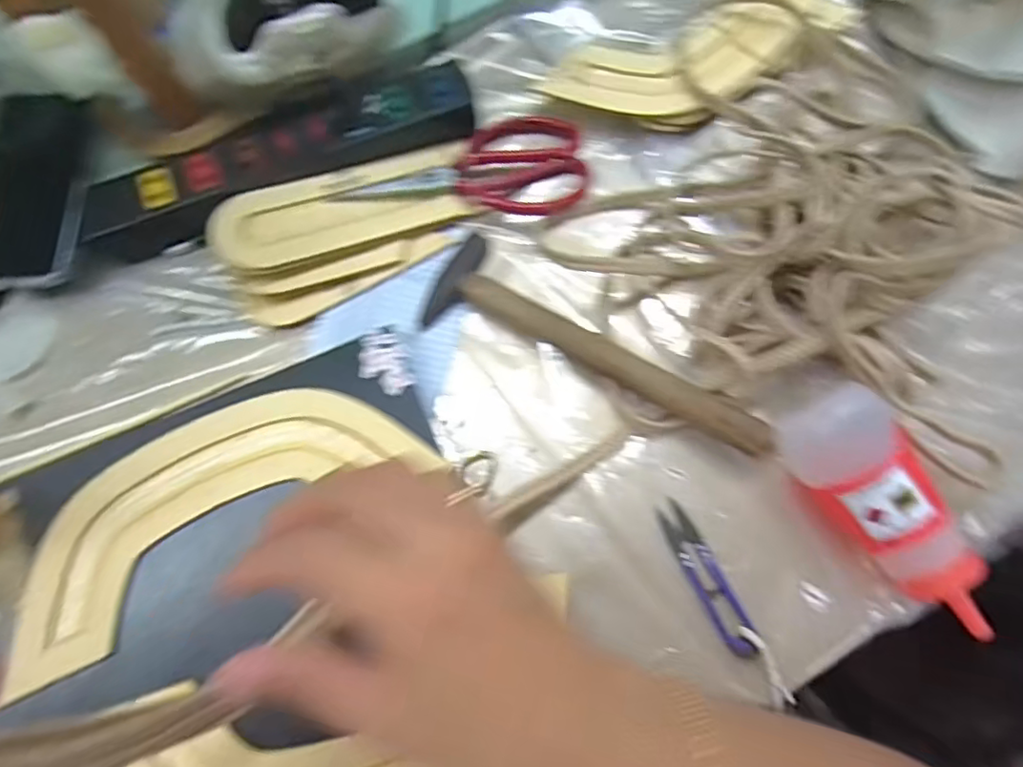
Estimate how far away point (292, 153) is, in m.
0.445
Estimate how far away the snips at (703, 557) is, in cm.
38.1
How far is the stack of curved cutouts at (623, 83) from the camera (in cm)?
48.7
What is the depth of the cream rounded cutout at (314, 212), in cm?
45.4
